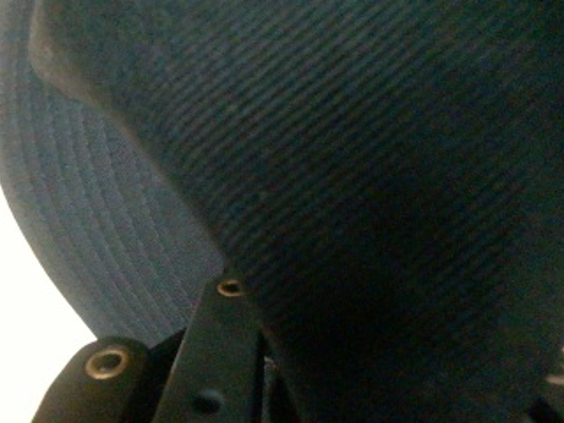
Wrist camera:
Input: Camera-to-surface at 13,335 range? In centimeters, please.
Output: 22.0
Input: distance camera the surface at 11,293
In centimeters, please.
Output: 21.8
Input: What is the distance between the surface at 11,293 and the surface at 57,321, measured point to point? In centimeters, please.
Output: 3.3
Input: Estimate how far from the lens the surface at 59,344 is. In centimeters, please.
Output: 22.4
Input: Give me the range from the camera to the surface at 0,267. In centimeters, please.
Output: 21.6
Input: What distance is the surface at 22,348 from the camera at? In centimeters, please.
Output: 22.1
